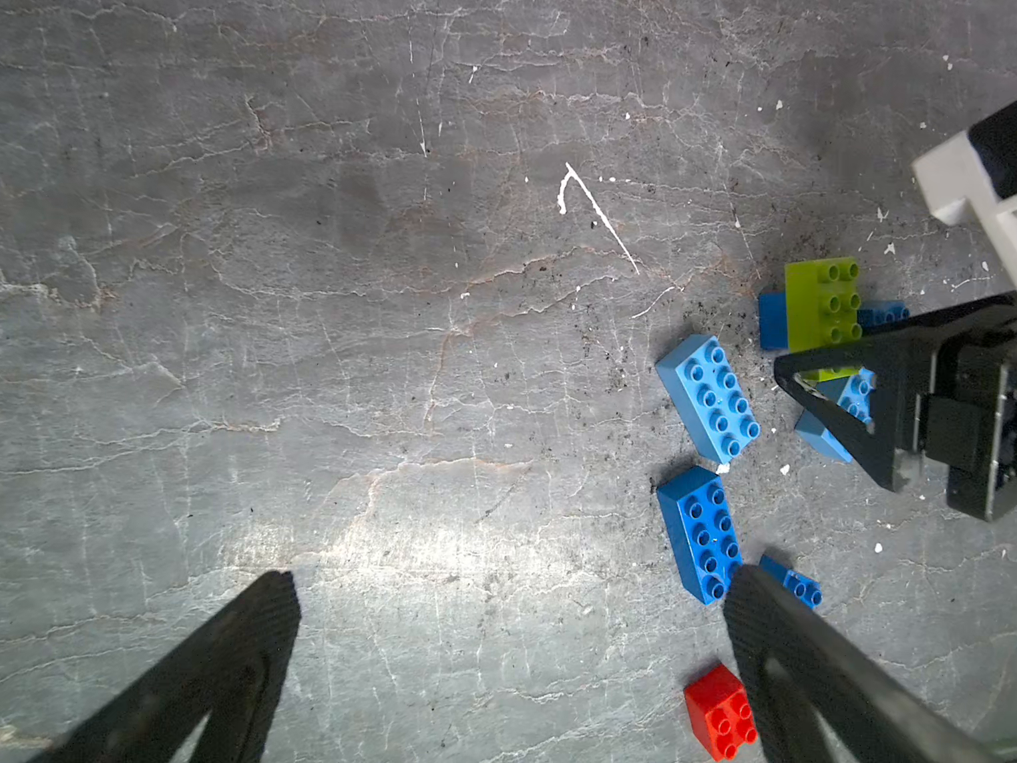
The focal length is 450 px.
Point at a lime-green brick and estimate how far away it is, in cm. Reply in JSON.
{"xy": [821, 292], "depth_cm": 24.9}
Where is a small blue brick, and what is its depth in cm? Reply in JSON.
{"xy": [696, 375], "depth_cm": 24.5}
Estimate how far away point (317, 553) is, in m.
0.208
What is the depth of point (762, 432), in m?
0.288
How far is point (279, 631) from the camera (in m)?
0.090
